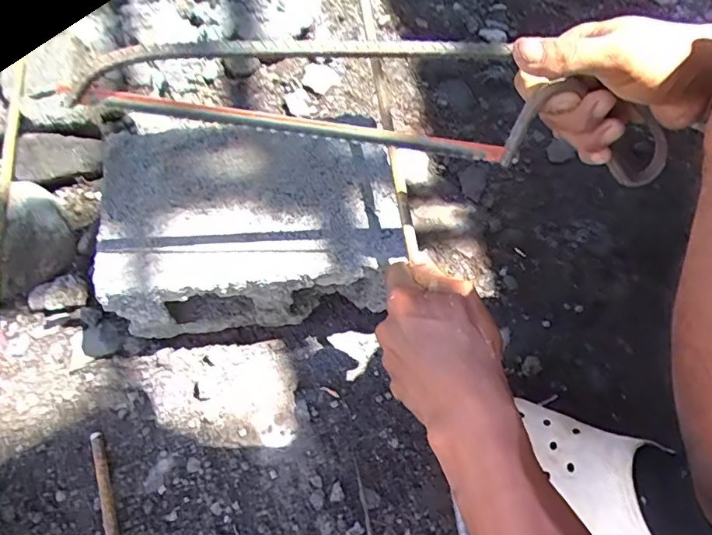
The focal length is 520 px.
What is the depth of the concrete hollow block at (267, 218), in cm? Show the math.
Endpoints: (96, 241), (403, 241)
Actual size ≈ 31.9 cm
Size in the image = 403 - 96 = 307 px
Distance = focal length · actual size / size in the image = 520 · 31.9 / 307 = 54.0 cm
